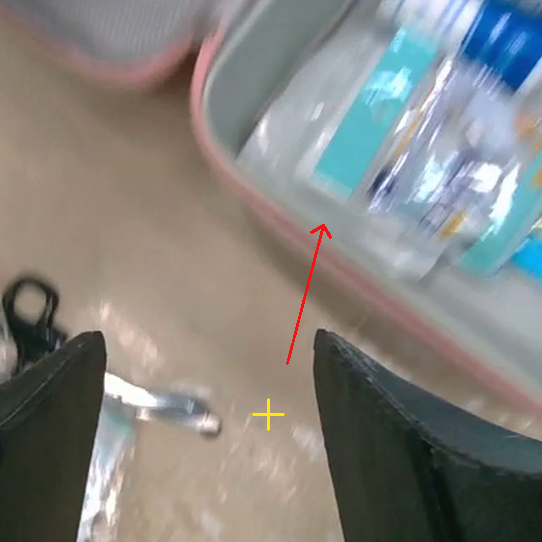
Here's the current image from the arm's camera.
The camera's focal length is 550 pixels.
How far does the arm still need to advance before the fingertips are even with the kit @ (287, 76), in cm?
17

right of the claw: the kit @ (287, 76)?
yes

